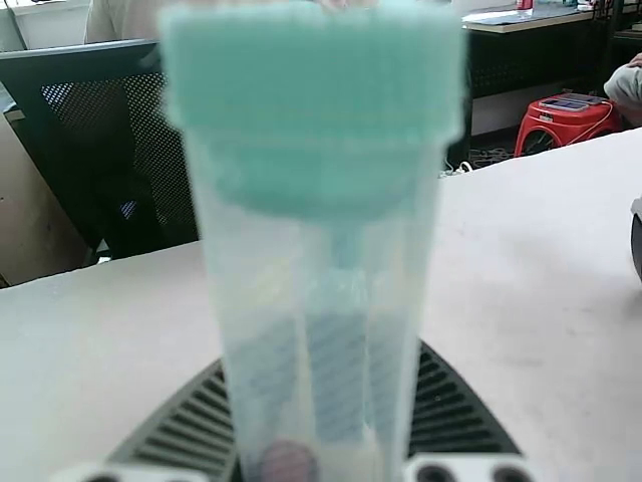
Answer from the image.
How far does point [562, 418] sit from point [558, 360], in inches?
Around 1.5 inches
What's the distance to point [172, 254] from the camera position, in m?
Around 0.469 meters
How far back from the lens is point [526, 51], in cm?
Around 198.9 centimeters
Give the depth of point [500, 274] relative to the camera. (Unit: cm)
Around 33.4 centimeters
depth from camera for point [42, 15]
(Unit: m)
Around 1.841 meters
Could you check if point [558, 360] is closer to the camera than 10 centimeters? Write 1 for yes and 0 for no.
0
